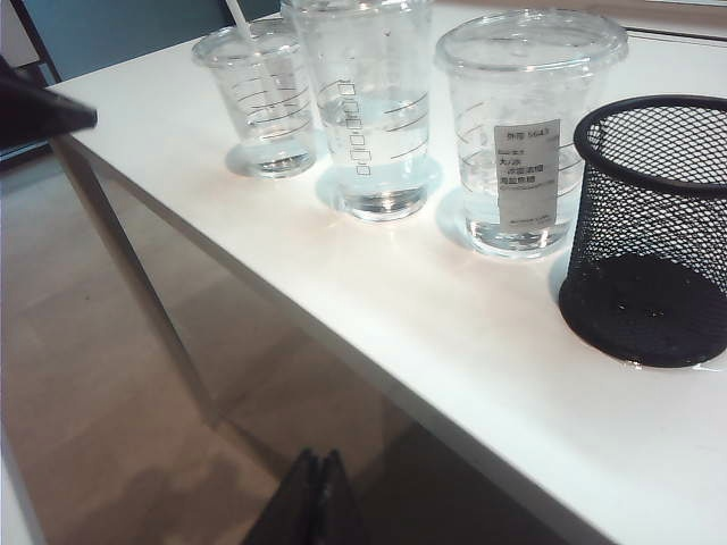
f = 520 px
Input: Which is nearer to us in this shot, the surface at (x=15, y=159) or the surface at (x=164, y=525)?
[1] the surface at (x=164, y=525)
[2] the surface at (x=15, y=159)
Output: 1
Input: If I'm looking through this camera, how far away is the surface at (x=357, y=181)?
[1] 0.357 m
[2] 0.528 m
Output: 1
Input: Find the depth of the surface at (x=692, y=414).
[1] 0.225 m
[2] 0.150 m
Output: 1
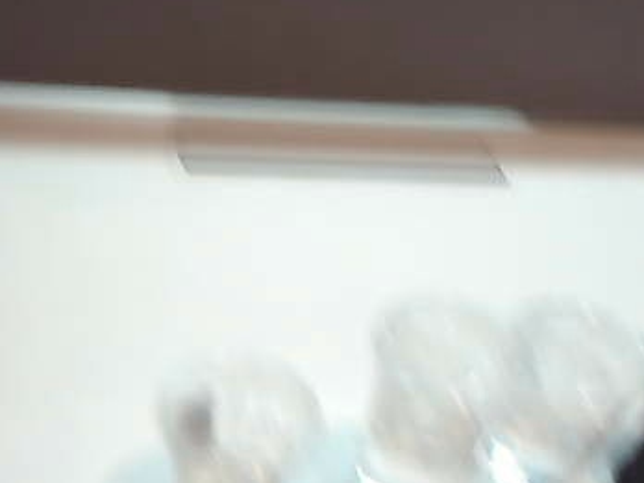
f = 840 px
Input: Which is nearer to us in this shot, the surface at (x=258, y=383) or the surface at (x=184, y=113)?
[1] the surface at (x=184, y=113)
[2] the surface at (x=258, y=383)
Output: 2
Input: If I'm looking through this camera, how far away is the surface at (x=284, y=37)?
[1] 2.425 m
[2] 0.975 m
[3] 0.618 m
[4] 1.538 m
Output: 2
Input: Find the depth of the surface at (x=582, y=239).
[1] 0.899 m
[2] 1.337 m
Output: 1
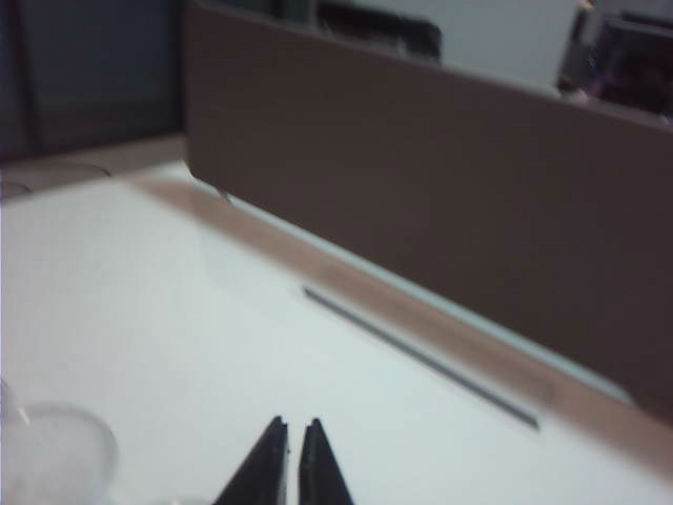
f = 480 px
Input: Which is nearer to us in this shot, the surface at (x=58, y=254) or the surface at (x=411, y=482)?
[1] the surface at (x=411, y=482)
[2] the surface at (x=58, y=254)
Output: 1
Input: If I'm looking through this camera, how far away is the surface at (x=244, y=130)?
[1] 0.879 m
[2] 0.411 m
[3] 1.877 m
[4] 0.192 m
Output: 1
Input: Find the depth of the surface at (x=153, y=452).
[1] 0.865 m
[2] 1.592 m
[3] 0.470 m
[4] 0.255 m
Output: 3
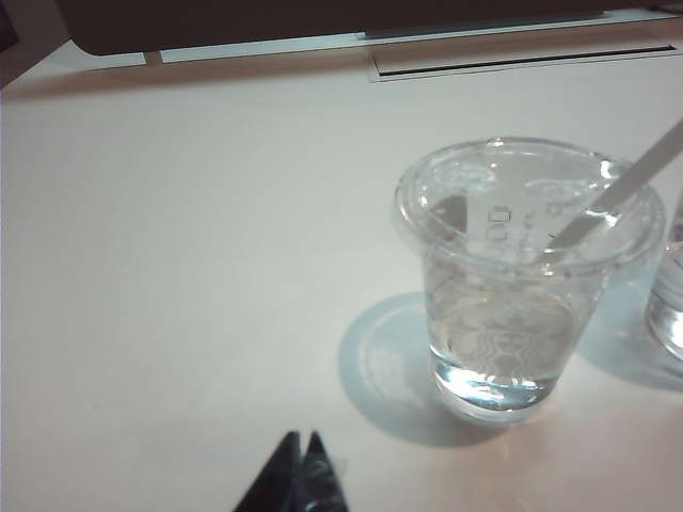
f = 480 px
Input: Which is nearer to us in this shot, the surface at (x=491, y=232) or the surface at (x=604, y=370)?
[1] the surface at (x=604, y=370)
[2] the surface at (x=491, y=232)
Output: 2
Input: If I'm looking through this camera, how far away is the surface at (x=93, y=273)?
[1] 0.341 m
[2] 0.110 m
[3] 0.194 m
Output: 1
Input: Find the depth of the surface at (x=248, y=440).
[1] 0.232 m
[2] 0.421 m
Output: 1
